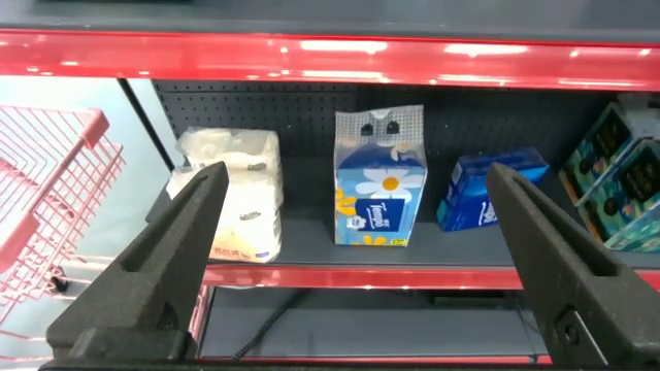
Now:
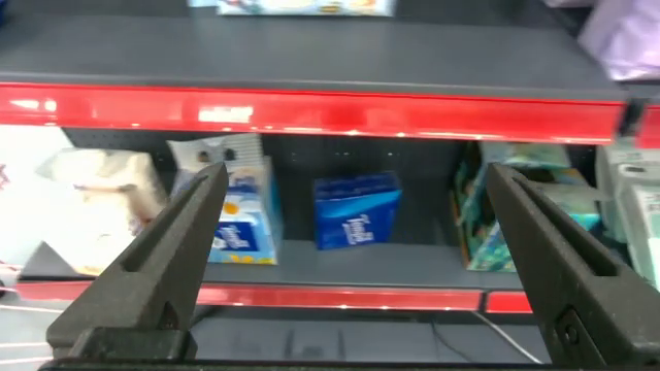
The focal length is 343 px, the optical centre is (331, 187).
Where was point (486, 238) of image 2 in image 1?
[640, 214]
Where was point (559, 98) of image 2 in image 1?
out of view
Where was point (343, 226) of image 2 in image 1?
[482, 204]
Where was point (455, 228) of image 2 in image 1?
[573, 208]
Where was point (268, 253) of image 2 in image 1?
[406, 233]
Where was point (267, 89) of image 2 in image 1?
[547, 40]
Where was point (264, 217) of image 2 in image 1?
[419, 194]
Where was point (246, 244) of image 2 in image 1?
[387, 224]
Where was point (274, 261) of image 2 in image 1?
[406, 242]
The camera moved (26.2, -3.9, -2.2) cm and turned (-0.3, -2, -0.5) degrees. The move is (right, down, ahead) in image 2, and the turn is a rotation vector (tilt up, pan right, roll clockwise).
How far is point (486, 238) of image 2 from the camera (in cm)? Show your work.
Match in image 1: (640, 214)
Lens distortion: small
Without the rotation = (640, 214) rotated by (0.3, 2, 0.5) degrees = (662, 216)
Shift in x = 662 − 486 = 176 px
Pixels from centre = 662 − 331 = 331 px
Depth = (focal length × move right − pixels from centre × move ahead) ÷ shift = (343 × 26.2 − 331 × (-2.2)) ÷ 176 = (8986.6 − (-728.2)) ÷ 176 = 9714.8 ÷ 176 = 55.2 cm
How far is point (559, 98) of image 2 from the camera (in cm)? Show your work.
Match in image 1: out of view, so can't triangulate
Depth ≈ 31.1 cm
